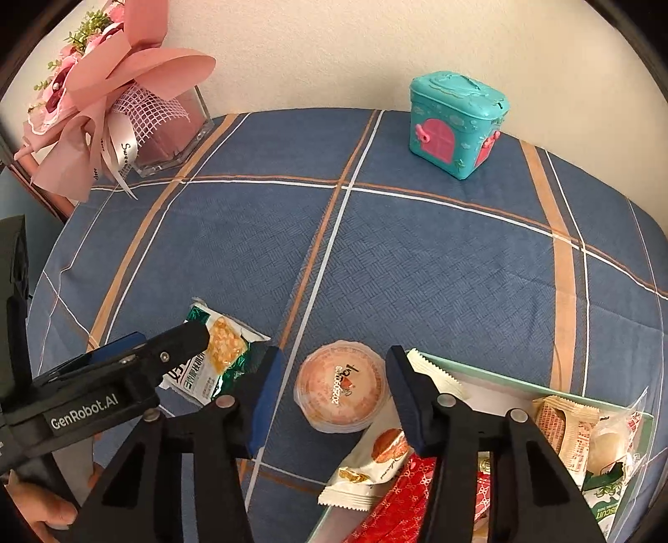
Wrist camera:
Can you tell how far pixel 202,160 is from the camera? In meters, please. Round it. Close to 0.28 meters.
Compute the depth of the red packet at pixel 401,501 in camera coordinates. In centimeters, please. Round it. It's about 9 centimeters away.
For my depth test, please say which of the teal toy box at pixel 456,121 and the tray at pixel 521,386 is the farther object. I'd go with the teal toy box.
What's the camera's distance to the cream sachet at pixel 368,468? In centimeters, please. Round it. Its depth is about 9 centimeters.
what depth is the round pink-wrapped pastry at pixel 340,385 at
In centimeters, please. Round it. Around 12 centimeters.
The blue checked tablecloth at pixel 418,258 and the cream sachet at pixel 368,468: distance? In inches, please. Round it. It comes to 6 inches.
